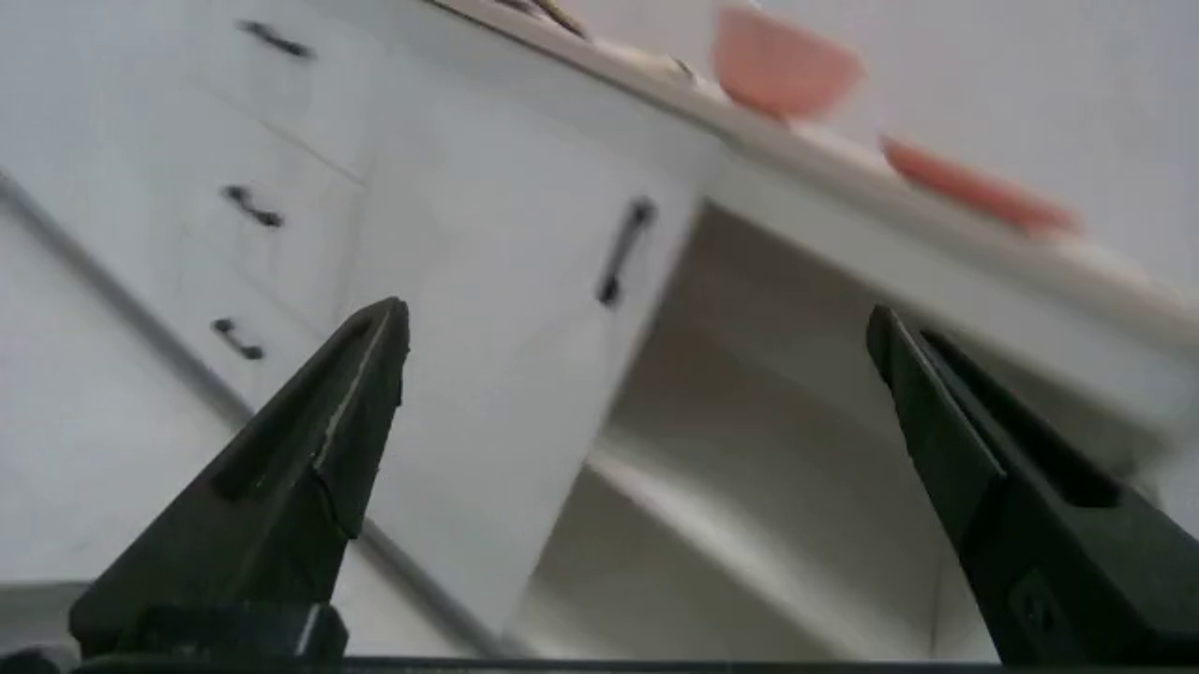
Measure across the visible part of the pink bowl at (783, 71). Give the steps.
Physical span ≈ 12.1 cm
Opposite edges: (717, 43), (843, 96)
Apparent span = √((843 - 717)² + (96 - 43)²) = 137 px
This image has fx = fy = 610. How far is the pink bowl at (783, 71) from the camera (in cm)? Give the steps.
Depth = focal length · physical span / apparent span = 610 · 12.1 / 137 = 53.9 cm
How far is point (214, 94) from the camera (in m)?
0.839
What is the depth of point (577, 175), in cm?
56.0
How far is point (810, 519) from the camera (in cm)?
71.4
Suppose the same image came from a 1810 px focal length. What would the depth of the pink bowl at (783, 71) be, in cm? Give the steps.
Depth = focal length · physical span / apparent span = 1810 · 12.1 / 137 = 159.9 cm
